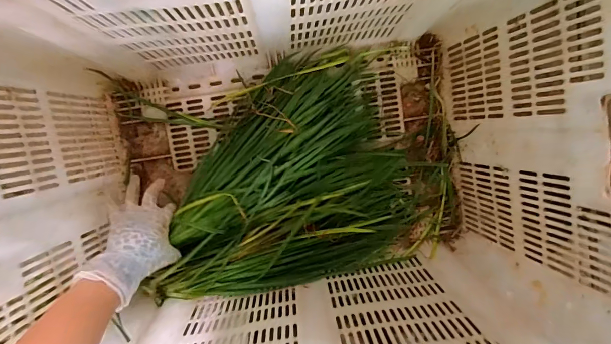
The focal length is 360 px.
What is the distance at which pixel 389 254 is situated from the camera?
0.659 metres

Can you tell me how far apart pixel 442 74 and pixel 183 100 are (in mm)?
462

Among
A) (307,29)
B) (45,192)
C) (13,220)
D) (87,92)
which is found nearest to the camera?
(13,220)

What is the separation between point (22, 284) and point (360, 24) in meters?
0.550

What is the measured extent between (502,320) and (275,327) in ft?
0.975

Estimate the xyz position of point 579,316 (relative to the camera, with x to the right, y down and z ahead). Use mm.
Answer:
(312, 165, 408)

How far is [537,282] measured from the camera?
1.585ft

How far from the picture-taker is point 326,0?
41.5 cm

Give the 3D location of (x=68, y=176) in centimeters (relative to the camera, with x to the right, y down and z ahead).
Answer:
(-32.6, 0.6, 49.3)

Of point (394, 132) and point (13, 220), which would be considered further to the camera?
point (394, 132)

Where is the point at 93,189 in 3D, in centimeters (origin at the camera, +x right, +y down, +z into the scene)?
(-32.0, 2.7, 53.9)

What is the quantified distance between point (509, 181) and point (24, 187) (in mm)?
630

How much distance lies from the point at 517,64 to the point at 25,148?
624 mm

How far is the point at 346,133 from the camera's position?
0.627m

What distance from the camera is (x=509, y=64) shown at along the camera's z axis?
0.481 m

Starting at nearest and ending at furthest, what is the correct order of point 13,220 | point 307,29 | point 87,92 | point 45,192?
point 13,220 → point 45,192 → point 307,29 → point 87,92

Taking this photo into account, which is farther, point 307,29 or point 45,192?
point 307,29

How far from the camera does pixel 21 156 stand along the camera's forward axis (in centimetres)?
42.1

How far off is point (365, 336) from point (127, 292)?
297mm

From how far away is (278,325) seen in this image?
1.674 feet

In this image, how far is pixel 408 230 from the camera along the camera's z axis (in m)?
0.667

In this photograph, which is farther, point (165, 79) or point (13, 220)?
point (165, 79)

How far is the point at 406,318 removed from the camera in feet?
1.580
